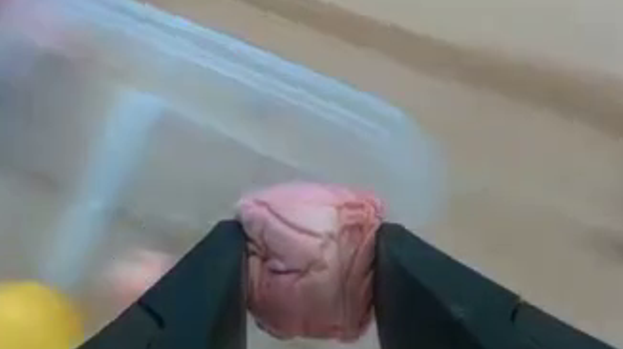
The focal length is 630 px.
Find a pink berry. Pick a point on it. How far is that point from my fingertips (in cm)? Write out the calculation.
Where the fingertips would meet: at (326, 251), depth ≈ 10.9 cm
Pink berry: at (312, 260), depth ≈ 10.2 cm
Ahead = object depth - fingertip depth = 10.2 - 10.9 = -0.7 cm
Right of the fingertips ≈ -0.3 cm
Down from the fingertips ≈ 0.0 cm
Total distance = √(ahead² + right² + down²) = √((-0.7)² + (-0.3)² + 0.0²) = 0.8 cm
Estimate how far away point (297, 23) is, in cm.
26.7
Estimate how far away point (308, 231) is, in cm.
10.3
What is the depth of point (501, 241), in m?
0.227
